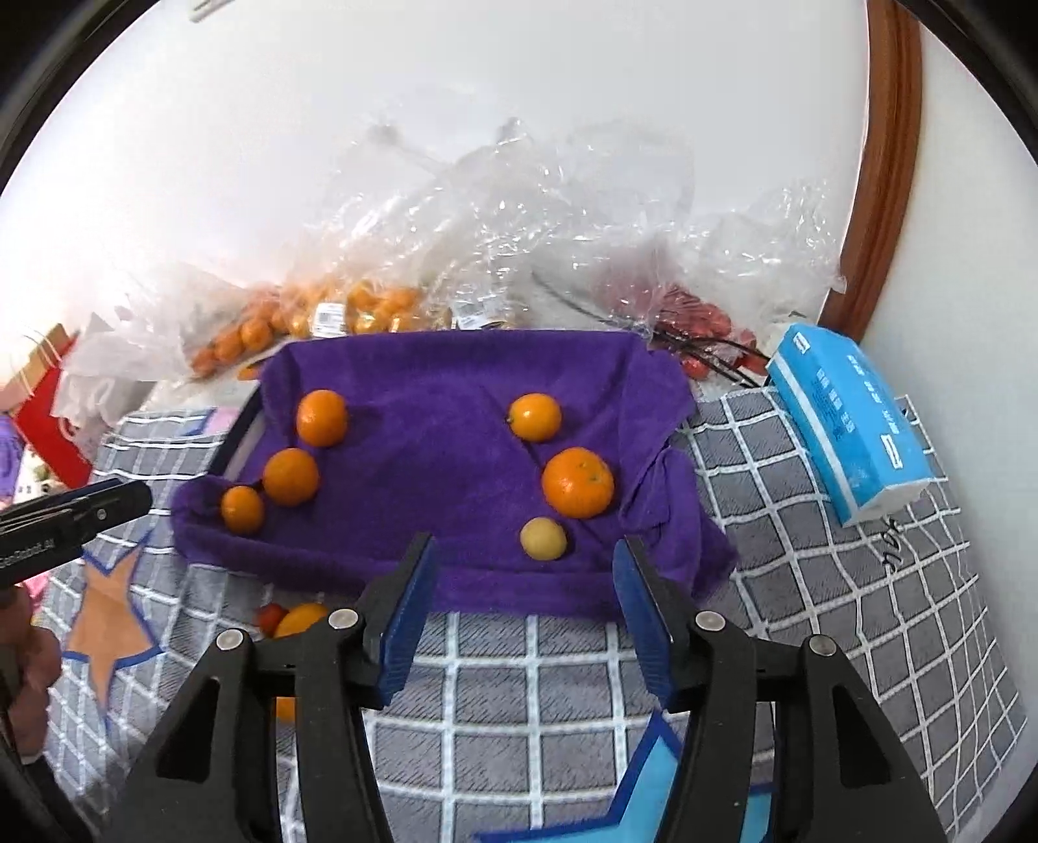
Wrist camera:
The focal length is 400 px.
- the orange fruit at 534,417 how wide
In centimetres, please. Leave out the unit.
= 3.6
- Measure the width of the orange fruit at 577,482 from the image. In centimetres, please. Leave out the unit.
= 4.0
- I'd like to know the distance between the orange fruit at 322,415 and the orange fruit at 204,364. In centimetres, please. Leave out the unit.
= 25.6
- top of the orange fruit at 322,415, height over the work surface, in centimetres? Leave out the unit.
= 3.9
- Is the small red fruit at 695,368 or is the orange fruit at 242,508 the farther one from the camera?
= small red fruit
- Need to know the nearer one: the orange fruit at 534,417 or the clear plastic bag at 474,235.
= orange fruit
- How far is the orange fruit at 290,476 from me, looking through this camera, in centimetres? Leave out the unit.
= 23.1
